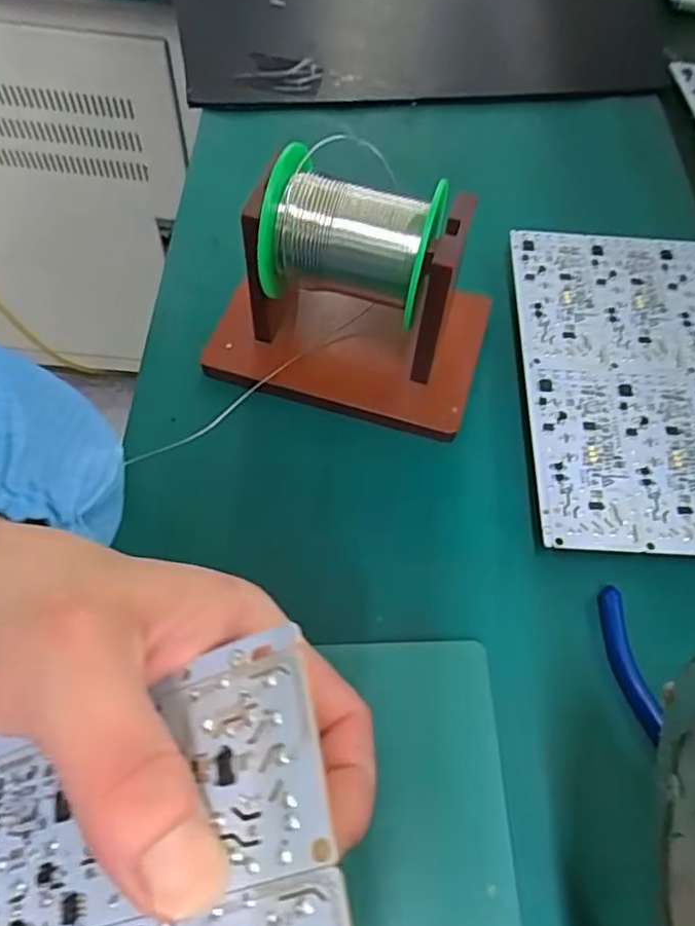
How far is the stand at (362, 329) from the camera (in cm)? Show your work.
Edge pixels: (243, 246), (490, 312)
Actual size ≈ 12.4 cm
Size in pixels = √((490 − 243)² + (312 − 246)²) = 256 px
Focal length ≈ 640 px
Depth = focal length × actual size ÷ size in pixels = 640 × 12.4 ÷ 256 = 31.0 cm
